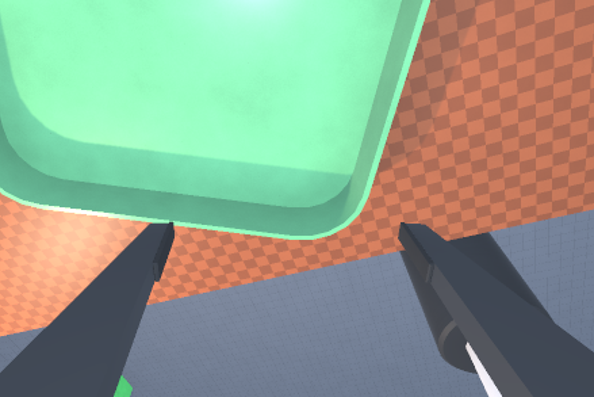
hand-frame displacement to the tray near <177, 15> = 5 centimeters left, 6 centimeters up and 13 centimeters forward
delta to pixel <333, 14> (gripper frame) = 3 centimeters right, 6 centimeters up and 13 centimeters forward
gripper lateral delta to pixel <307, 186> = 3 centimeters right
